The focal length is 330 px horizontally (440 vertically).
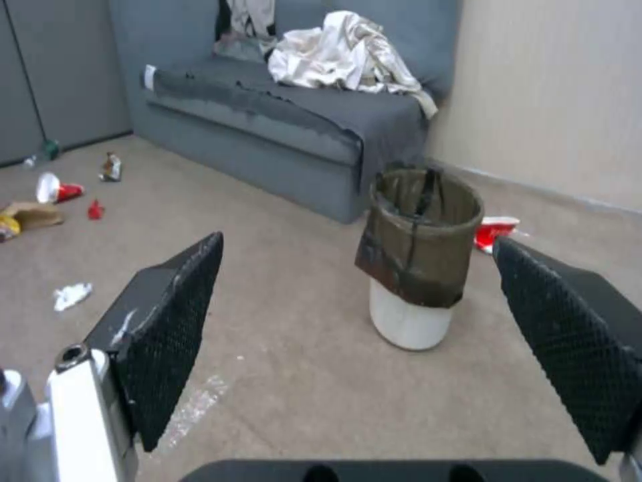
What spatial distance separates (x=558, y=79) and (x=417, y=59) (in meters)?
0.549

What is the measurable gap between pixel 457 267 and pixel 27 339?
2.971 ft

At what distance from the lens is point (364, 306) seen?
829 millimetres

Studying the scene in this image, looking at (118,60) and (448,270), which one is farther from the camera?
(118,60)

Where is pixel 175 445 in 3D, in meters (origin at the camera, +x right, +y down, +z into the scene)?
(-0.241, 0.250, 0.547)

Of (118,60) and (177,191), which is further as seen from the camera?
(118,60)

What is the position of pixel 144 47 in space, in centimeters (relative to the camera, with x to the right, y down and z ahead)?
(-85.3, -73.0, 158.6)

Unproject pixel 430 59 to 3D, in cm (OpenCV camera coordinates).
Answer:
(47.0, -59.5, 138.4)

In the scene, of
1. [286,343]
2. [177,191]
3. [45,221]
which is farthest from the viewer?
[177,191]

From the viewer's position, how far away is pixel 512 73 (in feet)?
4.469

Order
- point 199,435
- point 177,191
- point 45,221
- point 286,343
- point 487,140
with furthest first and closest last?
point 487,140 > point 177,191 > point 45,221 > point 286,343 > point 199,435

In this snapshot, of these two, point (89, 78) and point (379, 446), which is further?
point (89, 78)

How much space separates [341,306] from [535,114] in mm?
1138

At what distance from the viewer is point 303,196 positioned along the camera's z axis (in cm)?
120.3

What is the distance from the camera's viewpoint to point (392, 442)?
1.863 ft

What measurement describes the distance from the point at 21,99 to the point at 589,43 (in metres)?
2.301

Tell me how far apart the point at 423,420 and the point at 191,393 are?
43.6cm

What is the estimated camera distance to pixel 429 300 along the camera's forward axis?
65.8 cm

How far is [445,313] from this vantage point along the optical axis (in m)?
0.699

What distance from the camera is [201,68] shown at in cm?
147.4

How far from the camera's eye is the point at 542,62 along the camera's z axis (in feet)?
4.268

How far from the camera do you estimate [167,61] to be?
167.5 centimetres

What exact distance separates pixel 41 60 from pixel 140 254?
3.443ft
